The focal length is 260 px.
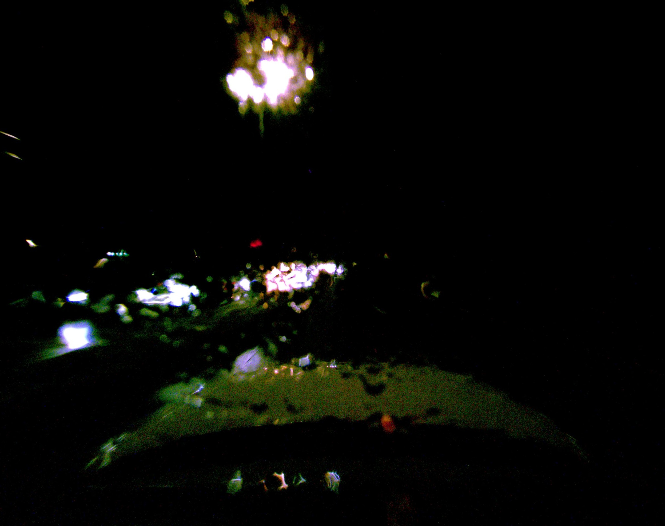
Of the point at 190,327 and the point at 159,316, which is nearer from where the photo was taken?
the point at 190,327

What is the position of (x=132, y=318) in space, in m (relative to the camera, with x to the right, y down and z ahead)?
(-6.68, 1.82, 8.86)

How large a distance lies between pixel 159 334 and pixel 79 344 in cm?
172

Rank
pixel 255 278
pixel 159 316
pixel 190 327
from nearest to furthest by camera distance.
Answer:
pixel 190 327 < pixel 159 316 < pixel 255 278

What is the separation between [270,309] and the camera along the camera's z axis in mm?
9125

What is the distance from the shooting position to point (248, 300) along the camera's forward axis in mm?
11789

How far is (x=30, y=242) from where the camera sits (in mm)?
26217

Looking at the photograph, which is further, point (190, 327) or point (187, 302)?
point (187, 302)

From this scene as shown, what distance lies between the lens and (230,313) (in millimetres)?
8357

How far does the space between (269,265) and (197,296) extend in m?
2.81

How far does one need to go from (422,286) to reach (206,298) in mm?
12431

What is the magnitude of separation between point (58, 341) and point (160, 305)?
3.25 meters

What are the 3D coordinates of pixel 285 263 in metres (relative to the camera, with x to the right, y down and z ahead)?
(-1.92, 0.03, 10.58)

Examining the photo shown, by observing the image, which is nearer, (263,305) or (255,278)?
(263,305)

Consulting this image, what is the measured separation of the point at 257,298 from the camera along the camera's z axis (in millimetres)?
12677

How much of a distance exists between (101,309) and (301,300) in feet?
24.6

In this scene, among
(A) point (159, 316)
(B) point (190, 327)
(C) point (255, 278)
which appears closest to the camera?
(B) point (190, 327)

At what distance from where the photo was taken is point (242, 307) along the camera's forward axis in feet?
32.0

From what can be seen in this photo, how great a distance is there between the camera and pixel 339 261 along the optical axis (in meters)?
67.4

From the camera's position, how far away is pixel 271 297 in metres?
12.7

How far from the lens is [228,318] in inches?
292

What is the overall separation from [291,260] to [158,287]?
15.5ft

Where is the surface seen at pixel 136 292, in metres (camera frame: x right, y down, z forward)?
(-6.63, 0.97, 8.93)
